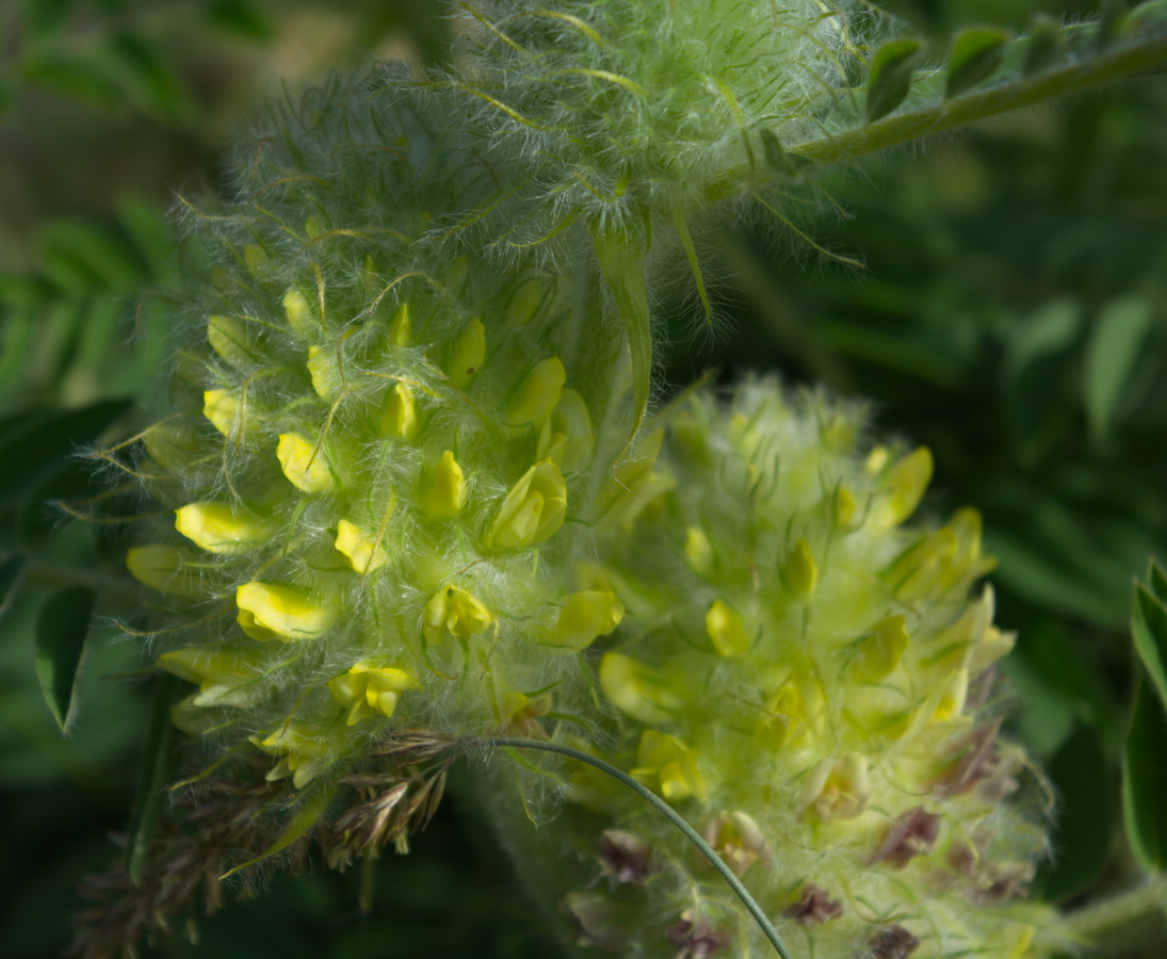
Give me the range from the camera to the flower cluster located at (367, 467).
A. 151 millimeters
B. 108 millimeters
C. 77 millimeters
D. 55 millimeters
A. 151 millimeters
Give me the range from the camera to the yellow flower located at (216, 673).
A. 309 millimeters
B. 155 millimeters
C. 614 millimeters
B. 155 millimeters
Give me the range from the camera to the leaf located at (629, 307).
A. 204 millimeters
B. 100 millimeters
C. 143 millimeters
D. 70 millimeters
C. 143 millimeters
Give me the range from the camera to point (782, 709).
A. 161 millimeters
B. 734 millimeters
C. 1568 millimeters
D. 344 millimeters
A. 161 millimeters
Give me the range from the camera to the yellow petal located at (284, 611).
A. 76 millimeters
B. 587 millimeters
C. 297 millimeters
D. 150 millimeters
D. 150 millimeters
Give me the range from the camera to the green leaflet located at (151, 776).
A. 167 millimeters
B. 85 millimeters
A. 167 millimeters
